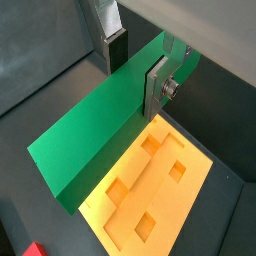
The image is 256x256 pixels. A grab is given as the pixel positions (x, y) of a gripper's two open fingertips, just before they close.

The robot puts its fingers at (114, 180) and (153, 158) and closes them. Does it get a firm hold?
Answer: No

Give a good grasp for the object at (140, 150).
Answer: [[123, 155], [144, 179]]

